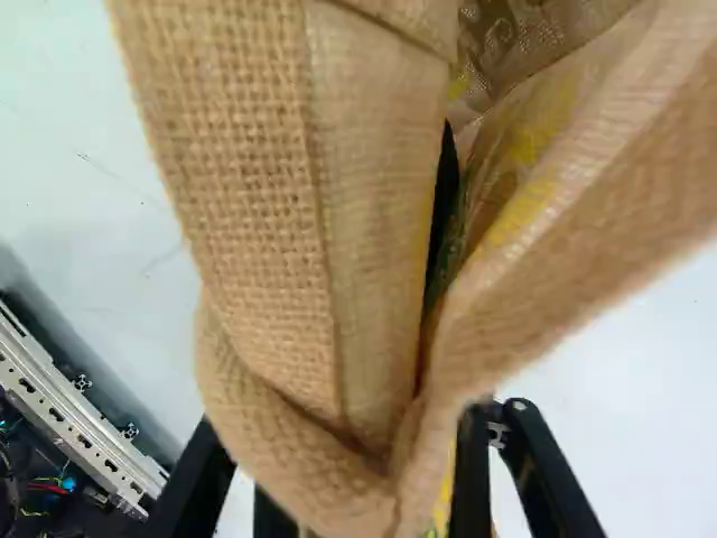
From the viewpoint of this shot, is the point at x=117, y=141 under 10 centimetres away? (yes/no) no
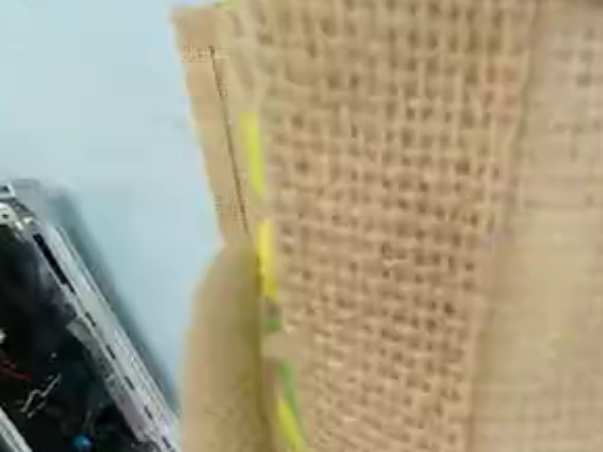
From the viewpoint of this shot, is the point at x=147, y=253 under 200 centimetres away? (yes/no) yes
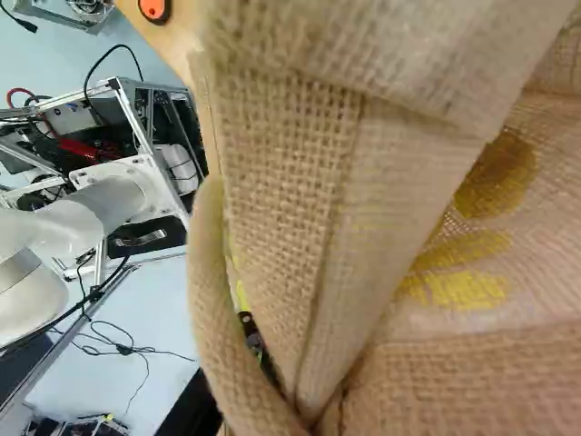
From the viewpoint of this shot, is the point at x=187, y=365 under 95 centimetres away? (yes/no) no
